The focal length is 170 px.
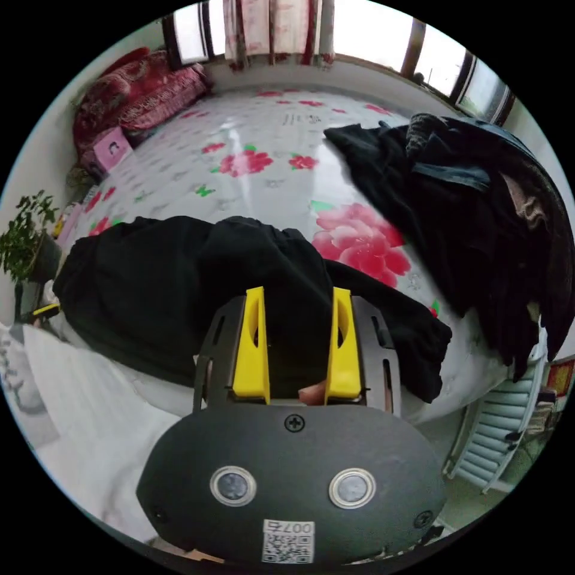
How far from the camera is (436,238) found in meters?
0.310

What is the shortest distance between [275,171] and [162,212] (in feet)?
1.204

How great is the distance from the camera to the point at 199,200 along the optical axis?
39.2 cm

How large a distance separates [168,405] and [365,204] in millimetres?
686

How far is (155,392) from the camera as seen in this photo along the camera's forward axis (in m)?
0.249

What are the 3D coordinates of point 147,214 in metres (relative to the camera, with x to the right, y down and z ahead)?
(-0.449, -0.251, 0.382)

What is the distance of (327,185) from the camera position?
417 millimetres

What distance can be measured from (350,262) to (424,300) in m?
0.212

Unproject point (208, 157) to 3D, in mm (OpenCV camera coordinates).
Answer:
(-304, -515, 464)

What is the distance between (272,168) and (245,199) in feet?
0.524

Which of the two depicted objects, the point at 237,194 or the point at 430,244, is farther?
the point at 237,194

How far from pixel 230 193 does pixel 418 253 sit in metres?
0.533

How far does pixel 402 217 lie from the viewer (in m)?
0.358

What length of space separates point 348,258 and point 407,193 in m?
0.312

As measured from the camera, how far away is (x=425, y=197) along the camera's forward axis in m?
0.323

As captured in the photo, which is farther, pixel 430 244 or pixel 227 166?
pixel 227 166

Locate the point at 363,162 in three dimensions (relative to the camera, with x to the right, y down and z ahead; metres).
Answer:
(0.243, -0.433, 0.418)

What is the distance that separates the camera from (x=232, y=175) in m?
0.425

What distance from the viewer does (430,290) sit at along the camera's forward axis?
0.333 meters

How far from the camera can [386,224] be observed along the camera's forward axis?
381 millimetres
